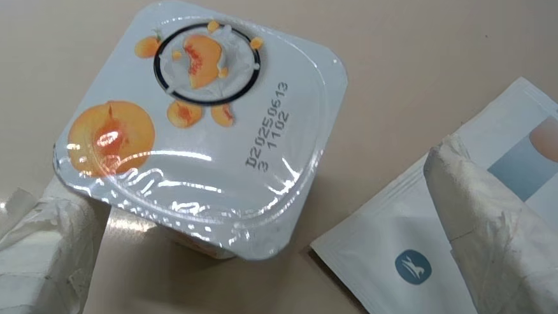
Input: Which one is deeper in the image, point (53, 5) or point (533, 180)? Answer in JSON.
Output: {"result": "point (53, 5)"}
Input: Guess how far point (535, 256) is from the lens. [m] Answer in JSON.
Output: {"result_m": 0.081}
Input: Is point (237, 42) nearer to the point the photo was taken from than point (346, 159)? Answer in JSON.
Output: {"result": true}
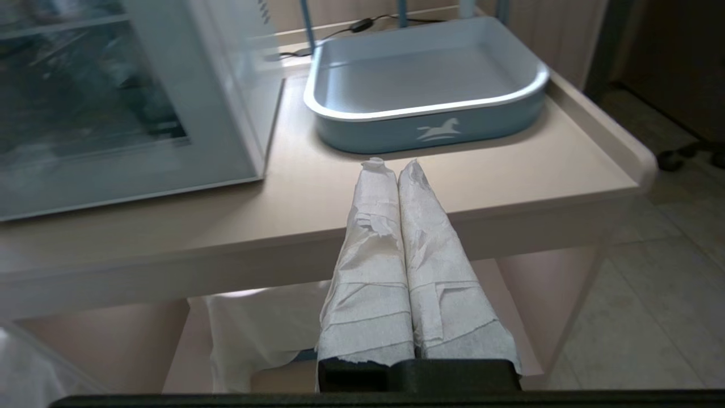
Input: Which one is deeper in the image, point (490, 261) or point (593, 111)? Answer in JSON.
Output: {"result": "point (490, 261)"}
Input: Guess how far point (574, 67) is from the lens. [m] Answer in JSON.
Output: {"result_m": 1.028}
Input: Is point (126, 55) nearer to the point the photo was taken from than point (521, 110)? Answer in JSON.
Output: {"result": true}
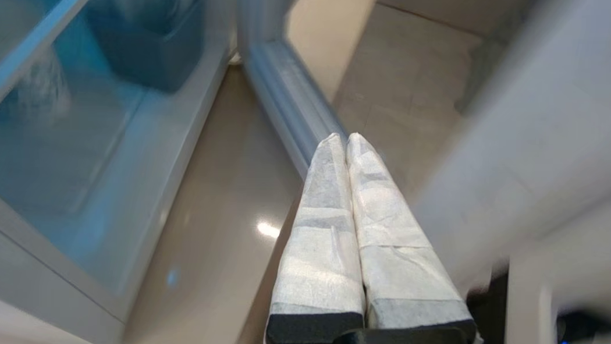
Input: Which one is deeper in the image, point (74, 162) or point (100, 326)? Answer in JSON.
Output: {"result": "point (74, 162)"}
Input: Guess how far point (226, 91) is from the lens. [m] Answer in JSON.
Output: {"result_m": 0.494}
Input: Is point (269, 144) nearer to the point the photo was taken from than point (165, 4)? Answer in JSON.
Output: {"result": false}
